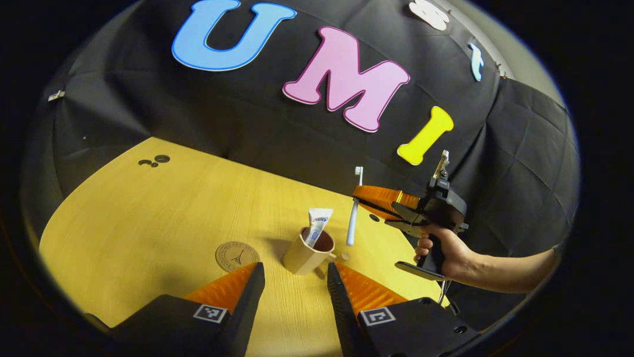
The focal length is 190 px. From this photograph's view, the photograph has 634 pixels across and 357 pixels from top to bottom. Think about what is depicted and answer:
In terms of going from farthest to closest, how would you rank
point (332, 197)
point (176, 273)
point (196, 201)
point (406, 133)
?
1. point (332, 197)
2. point (406, 133)
3. point (196, 201)
4. point (176, 273)

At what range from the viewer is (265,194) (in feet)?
1.858

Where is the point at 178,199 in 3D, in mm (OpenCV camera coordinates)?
(-339, 57, 369)

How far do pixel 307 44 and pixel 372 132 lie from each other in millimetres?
403

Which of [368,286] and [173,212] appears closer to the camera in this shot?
[368,286]

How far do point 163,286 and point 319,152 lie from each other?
0.633 m

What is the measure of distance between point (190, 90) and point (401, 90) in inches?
27.79

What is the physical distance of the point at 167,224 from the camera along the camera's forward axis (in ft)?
0.963

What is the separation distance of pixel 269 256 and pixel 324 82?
1.841ft

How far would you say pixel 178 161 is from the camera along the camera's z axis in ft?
1.605

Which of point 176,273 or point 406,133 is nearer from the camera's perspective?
point 176,273

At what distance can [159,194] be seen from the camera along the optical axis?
0.343m

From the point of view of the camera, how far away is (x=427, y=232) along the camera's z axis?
0.783 feet

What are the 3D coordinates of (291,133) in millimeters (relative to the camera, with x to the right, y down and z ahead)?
(-83, -172, 607)

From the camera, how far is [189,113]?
1.603 ft

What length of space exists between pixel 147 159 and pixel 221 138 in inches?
10.87

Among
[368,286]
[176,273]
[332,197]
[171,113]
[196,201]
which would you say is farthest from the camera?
[332,197]

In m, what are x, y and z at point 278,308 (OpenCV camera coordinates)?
(-0.064, 0.268, 0.258)

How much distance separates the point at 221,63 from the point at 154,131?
0.391 m

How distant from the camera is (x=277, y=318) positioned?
0.237m

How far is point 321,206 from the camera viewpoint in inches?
25.75

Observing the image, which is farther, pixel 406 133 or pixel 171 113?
pixel 406 133

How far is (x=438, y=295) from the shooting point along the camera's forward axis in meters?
0.485
